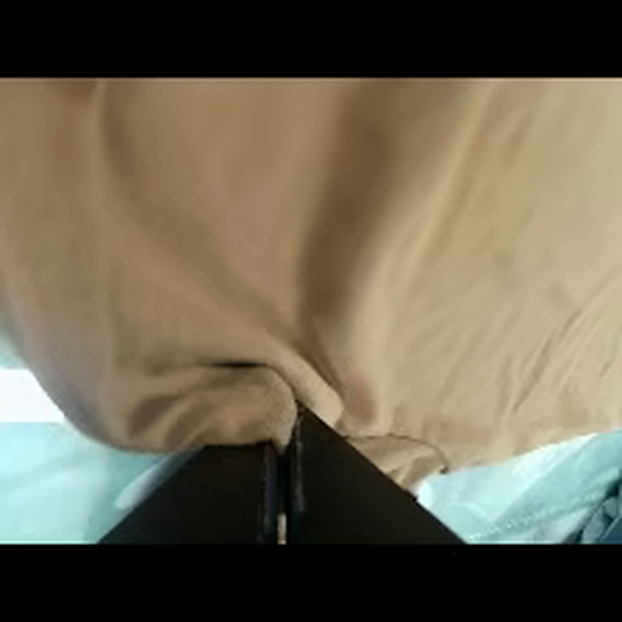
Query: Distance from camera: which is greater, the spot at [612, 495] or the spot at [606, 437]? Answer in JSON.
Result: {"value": "spot at [612, 495]"}
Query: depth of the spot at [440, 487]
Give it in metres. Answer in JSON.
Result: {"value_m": 0.371}
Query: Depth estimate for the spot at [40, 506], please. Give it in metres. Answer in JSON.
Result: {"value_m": 0.173}
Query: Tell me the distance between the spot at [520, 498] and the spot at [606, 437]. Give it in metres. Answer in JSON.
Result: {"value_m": 0.134}
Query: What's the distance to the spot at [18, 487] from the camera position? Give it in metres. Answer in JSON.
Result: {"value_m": 0.164}
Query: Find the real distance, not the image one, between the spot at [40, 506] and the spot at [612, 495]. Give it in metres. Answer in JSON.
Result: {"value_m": 0.732}
